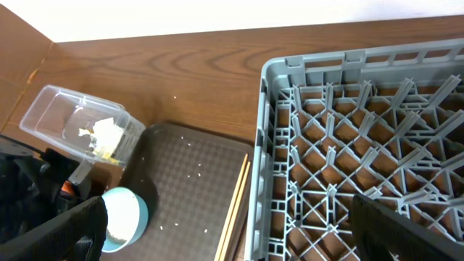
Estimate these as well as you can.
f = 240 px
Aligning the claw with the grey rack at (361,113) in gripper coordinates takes 23.2 cm to the right and 7.6 cm down.
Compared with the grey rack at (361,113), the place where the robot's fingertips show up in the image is lower.
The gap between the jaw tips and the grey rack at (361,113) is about 40.4 cm.
